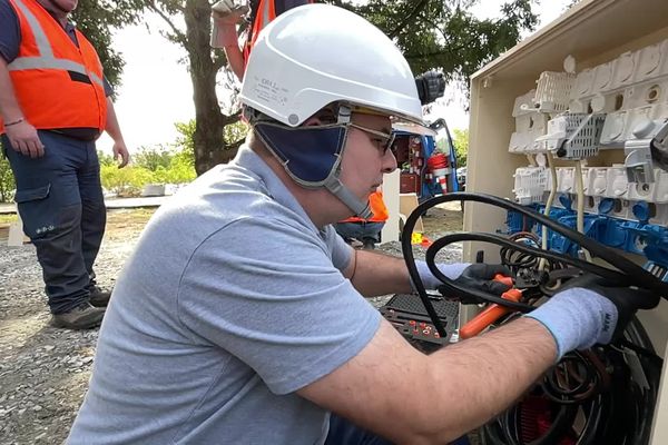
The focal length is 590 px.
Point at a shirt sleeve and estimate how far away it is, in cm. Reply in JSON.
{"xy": [274, 303], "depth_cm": 69.4}
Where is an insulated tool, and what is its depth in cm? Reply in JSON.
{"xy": [491, 310], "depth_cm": 93.5}
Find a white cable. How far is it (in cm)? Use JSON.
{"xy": [549, 206], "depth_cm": 116.8}
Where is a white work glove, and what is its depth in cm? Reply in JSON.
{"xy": [590, 313], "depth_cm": 79.2}
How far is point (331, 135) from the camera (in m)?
0.827
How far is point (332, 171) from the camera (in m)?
0.830
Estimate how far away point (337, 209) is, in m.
0.876
